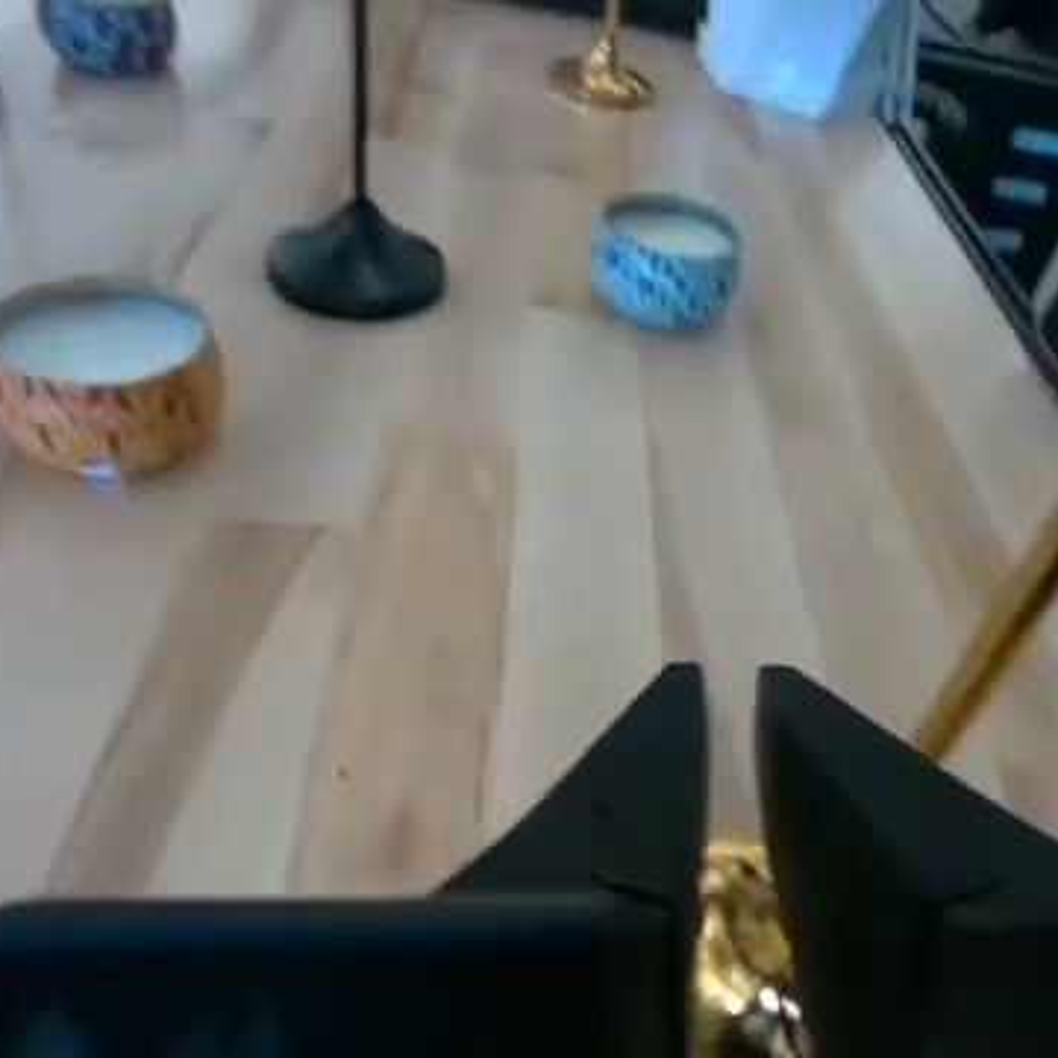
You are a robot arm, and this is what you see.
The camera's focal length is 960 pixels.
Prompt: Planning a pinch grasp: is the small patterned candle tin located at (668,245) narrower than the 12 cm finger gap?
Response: yes

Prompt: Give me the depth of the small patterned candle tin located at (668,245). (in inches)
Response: 15 in

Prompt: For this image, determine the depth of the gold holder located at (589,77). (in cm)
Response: 59 cm

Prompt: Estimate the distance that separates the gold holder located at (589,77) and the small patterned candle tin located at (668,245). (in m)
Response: 0.26 m

